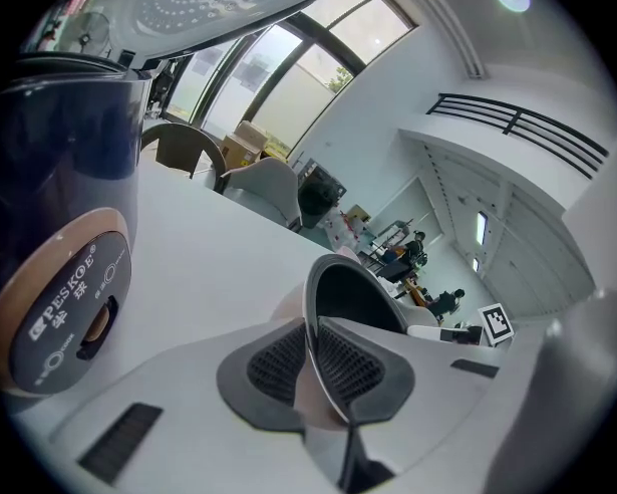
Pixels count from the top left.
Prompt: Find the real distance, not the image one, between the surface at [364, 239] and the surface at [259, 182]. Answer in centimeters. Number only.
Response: 315.3

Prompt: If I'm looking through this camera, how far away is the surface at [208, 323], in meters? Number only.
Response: 0.197

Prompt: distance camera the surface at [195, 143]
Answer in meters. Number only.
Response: 0.720

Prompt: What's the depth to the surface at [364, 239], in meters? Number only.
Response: 3.584

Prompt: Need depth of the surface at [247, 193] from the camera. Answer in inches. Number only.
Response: 37.2

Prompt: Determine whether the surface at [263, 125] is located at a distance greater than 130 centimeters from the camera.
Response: yes

